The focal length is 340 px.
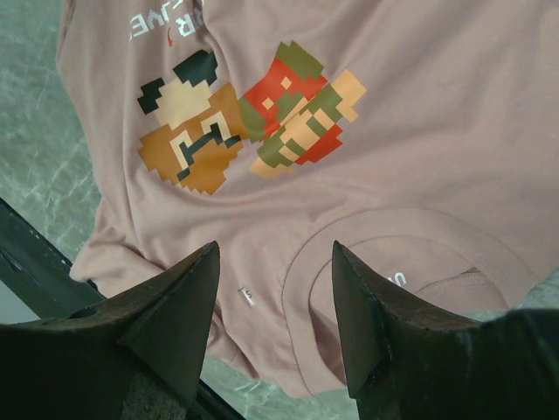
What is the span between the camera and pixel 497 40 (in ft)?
0.649

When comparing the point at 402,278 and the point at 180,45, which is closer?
the point at 402,278

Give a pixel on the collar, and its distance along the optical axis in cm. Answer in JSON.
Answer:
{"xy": [393, 262], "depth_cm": 25.4}

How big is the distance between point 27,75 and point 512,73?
454mm

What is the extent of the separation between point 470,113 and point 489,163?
3.3 centimetres

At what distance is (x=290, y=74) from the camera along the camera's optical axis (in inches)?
9.84

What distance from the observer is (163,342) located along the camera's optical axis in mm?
84

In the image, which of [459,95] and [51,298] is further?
[51,298]

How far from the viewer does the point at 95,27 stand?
316mm

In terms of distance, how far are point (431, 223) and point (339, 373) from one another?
15.4cm

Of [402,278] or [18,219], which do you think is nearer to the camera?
[402,278]

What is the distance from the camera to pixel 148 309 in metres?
0.079

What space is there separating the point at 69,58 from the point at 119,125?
89 millimetres

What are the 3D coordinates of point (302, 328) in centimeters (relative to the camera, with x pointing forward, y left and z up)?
(30.0, -1.4, -10.5)

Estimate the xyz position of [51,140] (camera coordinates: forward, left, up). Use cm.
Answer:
(37.9, 26.1, 7.6)

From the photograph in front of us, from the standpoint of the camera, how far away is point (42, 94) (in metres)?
0.369

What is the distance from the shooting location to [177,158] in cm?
30.7

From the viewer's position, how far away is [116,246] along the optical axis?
14.70 inches
